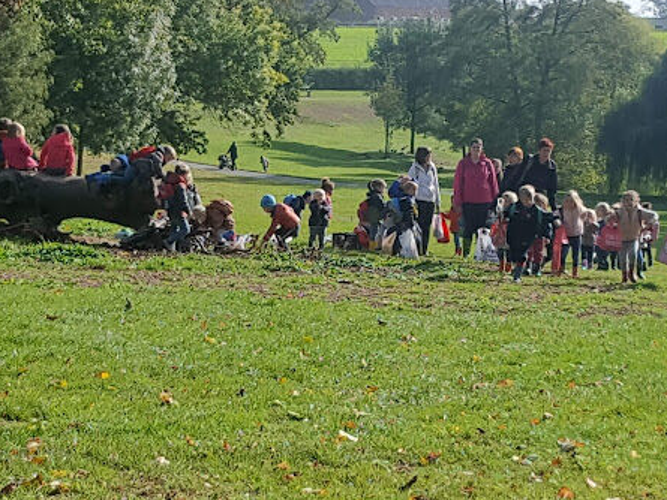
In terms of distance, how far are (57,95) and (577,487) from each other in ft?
120

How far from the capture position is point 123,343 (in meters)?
11.9

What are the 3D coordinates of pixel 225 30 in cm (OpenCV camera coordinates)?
(-424, -864, 4921)

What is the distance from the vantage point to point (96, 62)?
41962 millimetres

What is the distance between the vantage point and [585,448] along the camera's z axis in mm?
8694

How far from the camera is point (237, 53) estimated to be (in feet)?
162

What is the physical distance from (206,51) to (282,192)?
846cm

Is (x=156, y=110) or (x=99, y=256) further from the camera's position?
(x=156, y=110)

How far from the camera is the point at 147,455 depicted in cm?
809

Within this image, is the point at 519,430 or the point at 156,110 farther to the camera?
the point at 156,110

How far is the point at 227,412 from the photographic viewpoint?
30.6 ft

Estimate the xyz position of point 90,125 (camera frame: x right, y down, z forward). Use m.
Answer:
(-8.25, -4.26, 42.76)

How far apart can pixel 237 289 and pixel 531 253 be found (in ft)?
20.1

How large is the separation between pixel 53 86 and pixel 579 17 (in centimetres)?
3578

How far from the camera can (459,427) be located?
9.18 metres

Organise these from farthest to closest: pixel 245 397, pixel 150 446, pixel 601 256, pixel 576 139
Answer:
pixel 576 139 → pixel 601 256 → pixel 245 397 → pixel 150 446

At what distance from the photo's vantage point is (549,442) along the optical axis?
8846mm

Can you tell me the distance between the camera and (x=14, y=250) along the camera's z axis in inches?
743

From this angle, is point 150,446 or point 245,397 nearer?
point 150,446

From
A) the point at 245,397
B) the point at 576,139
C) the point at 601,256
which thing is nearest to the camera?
the point at 245,397

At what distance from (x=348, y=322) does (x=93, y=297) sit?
316 centimetres

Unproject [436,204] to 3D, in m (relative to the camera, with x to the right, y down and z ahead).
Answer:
(1.89, -0.83, 22.67)

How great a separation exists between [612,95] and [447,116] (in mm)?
12448
